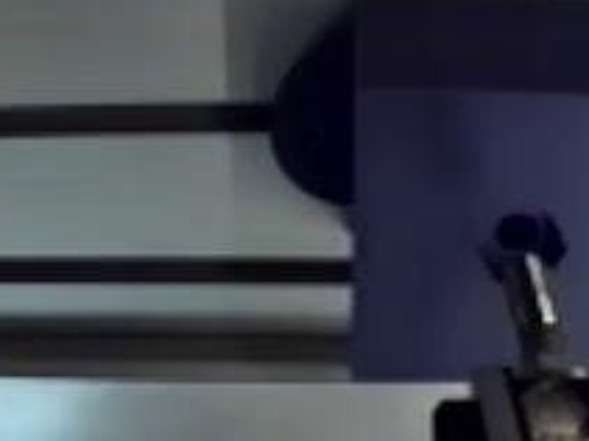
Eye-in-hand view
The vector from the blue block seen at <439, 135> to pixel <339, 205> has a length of 0.075 metres.
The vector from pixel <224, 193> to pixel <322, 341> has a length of 0.059 metres.
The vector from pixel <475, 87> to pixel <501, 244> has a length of 0.038 metres.
